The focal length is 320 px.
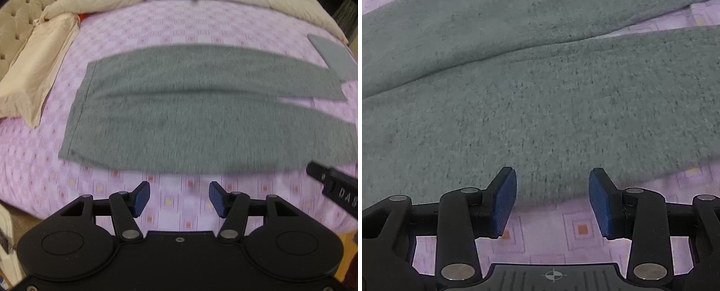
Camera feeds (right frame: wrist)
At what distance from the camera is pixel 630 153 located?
0.22m

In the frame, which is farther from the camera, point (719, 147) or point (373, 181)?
point (373, 181)

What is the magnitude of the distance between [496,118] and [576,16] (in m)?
0.11

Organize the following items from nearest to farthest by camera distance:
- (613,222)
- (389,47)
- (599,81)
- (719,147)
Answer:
(613,222), (719,147), (599,81), (389,47)

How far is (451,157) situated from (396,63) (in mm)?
130

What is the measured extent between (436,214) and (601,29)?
0.22m

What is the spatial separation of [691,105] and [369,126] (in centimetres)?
28.6

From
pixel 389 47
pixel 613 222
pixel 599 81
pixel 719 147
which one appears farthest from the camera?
pixel 389 47

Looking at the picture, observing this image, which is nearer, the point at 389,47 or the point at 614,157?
the point at 614,157

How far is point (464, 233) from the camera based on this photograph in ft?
0.25

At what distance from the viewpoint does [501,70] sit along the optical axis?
0.902ft

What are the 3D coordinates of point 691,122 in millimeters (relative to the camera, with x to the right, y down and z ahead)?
(103, -14, 213)

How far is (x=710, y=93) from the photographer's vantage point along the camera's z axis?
8.45 inches

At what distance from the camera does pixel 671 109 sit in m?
0.22

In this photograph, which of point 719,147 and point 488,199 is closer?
point 488,199

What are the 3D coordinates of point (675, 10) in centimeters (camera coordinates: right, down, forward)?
(11.6, -11.4, 25.4)

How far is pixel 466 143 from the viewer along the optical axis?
0.26 metres

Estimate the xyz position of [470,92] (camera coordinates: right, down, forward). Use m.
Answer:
(-0.060, -0.044, 0.276)

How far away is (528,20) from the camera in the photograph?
285 millimetres

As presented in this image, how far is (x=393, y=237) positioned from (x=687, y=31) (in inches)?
9.93

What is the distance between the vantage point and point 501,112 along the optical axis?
26.0cm

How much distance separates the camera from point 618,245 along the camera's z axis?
0.671 ft
